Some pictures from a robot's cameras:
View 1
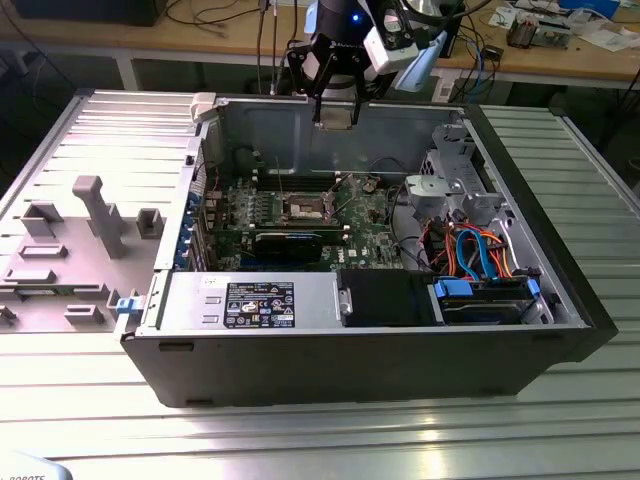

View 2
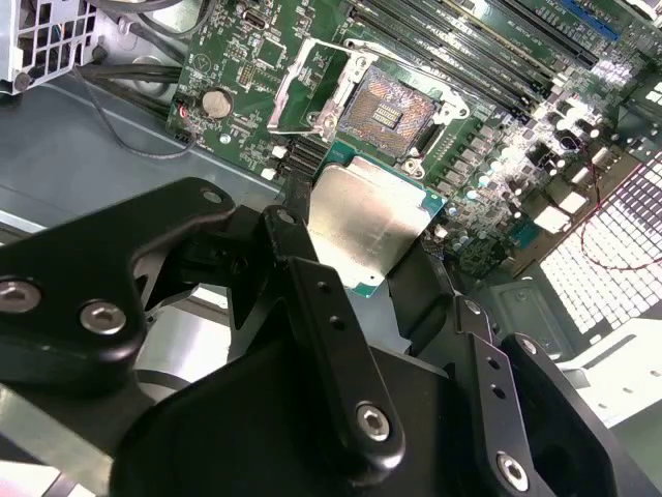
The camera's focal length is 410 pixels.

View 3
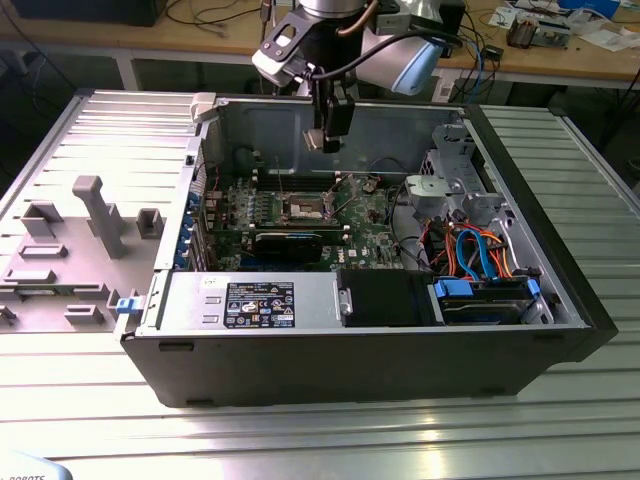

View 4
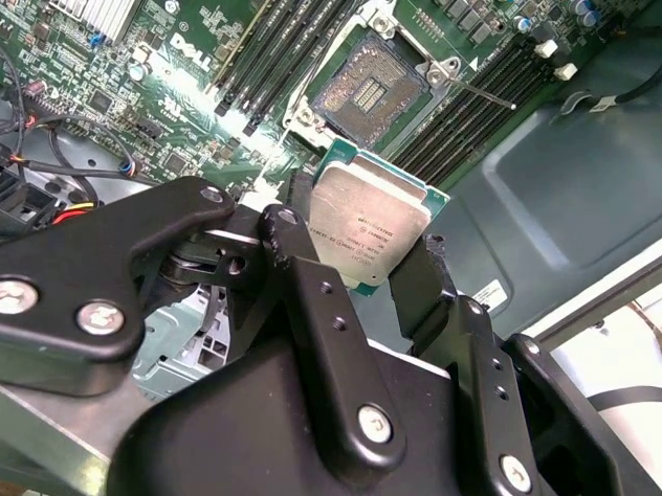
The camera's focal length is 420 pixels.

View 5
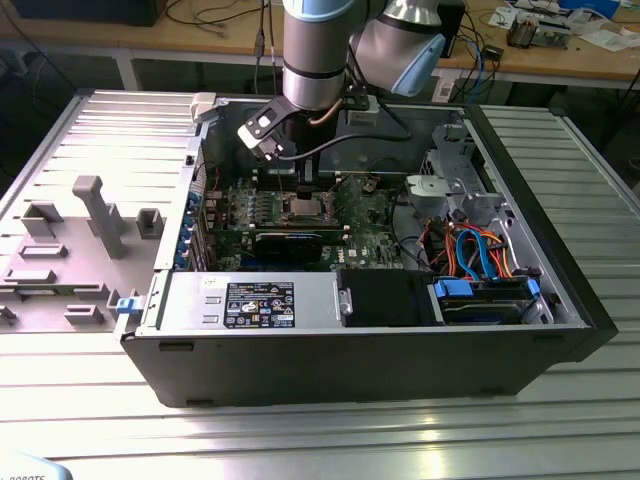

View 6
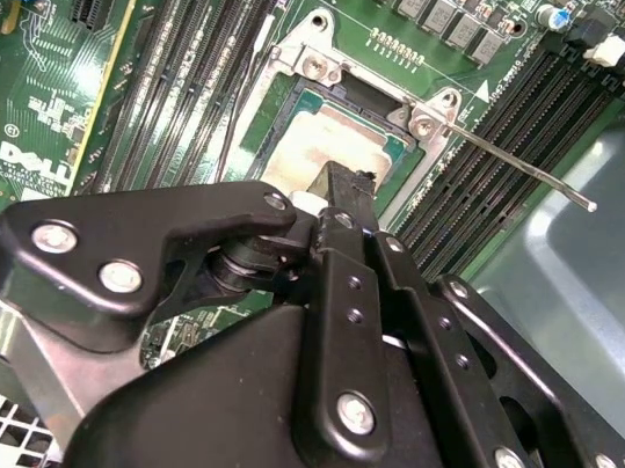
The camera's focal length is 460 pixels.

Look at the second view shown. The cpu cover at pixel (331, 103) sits 0.287 m from the camera.
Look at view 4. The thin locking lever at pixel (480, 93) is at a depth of 0.263 m.
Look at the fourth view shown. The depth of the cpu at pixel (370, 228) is 0.146 m.
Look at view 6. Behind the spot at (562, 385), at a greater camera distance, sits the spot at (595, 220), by 0.073 m.
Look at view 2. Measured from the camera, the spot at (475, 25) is 0.261 m away.
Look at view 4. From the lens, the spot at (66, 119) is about 0.270 m away.
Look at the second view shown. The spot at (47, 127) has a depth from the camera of 0.252 m.
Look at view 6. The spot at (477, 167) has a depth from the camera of 0.184 m.
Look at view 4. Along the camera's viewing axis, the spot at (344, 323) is 0.080 m out.
